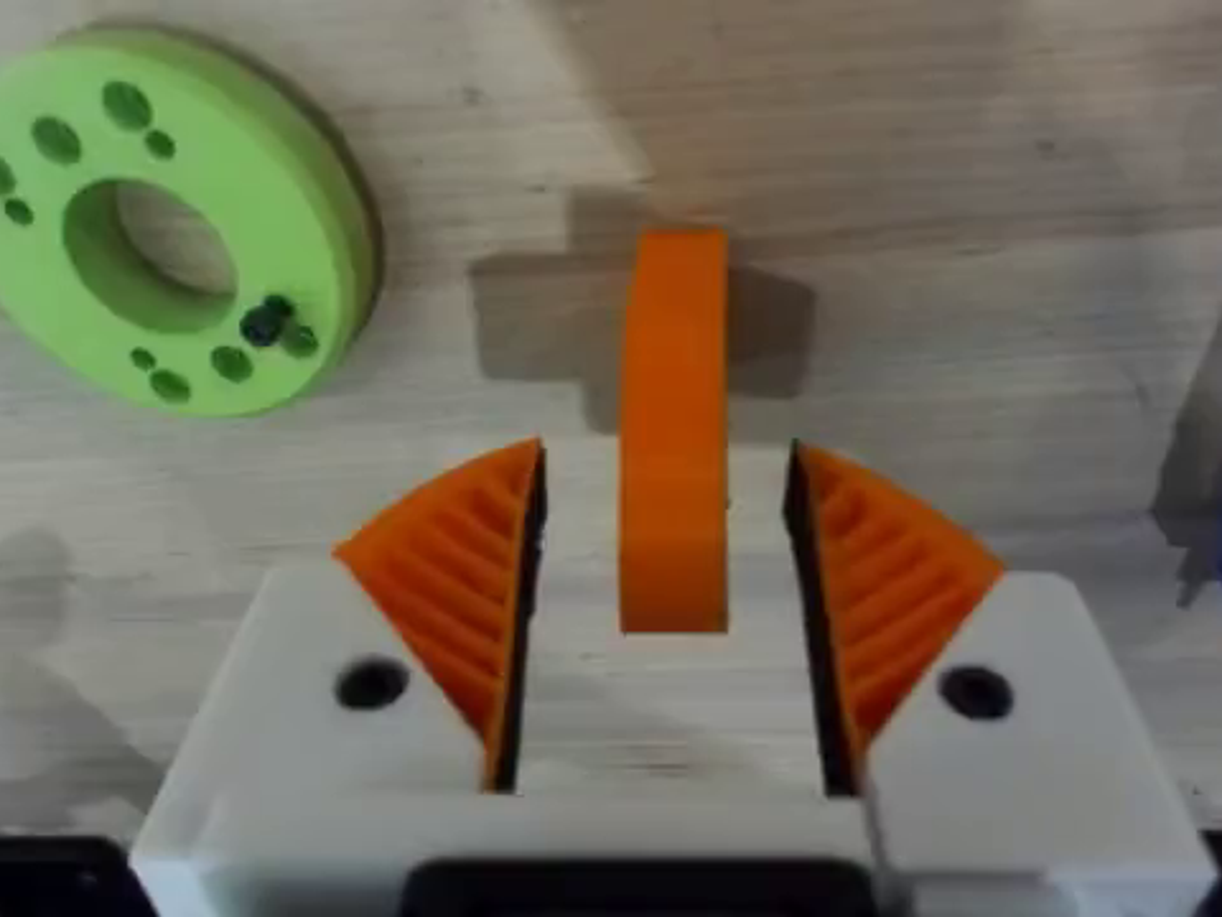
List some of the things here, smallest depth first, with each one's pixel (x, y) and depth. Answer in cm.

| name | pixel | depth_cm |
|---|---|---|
| orange plastic block | [673, 383] | 16.9 |
| black screw | [263, 324] | 20.2 |

